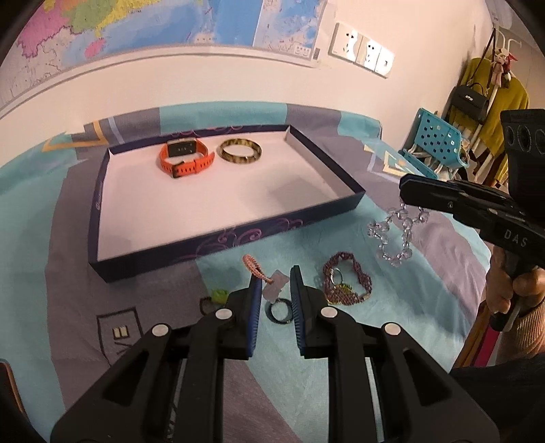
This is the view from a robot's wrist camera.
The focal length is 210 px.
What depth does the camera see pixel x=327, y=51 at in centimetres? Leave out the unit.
34.1
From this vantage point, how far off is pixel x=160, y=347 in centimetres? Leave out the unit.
5.5
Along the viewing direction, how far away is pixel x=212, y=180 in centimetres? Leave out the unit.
24.2
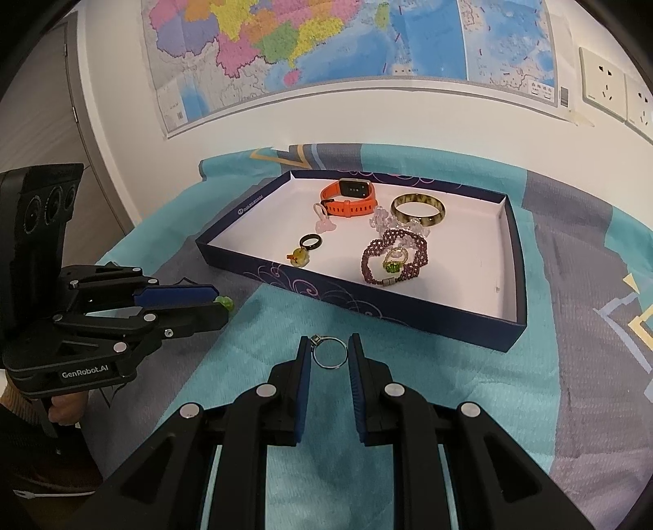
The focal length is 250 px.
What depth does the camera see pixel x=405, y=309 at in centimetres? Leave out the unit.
15.2
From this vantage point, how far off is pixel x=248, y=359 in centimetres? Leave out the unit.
16.7
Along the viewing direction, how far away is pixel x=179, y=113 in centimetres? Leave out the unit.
47.1
